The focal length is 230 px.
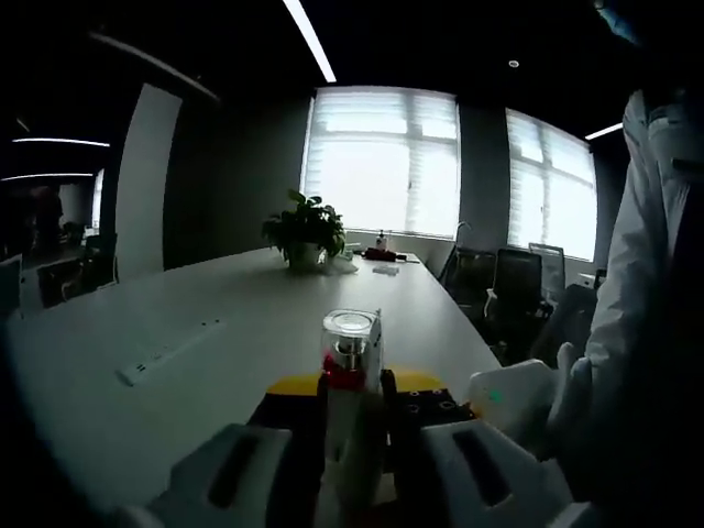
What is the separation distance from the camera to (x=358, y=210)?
247.4 cm

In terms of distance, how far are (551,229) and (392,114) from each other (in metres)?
2.434

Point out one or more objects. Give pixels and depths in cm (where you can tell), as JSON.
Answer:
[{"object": "tube", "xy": [354, 446]}, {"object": "potted plant", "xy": [304, 232], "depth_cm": 98.3}, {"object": "bottle", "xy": [350, 347]}]

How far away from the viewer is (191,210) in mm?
2250

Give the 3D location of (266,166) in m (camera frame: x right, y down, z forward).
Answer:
(-1.038, -1.129, 2.379)

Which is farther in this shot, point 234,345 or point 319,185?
point 319,185

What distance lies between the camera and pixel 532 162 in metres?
2.052

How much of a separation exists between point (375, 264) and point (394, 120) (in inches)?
76.07

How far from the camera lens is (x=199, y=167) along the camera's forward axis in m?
2.190

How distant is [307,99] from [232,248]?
2.018 m

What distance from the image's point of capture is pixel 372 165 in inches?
93.84

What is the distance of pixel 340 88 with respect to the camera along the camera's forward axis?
227.0 centimetres

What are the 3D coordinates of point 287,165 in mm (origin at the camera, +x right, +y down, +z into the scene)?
(-788, -1131, 2411)

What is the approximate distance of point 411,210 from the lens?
7.870ft

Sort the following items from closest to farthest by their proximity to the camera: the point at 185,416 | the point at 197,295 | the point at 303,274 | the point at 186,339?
the point at 185,416
the point at 186,339
the point at 197,295
the point at 303,274

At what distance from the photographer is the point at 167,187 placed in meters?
2.062

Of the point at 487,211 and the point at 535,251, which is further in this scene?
the point at 487,211

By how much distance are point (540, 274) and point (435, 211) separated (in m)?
1.294
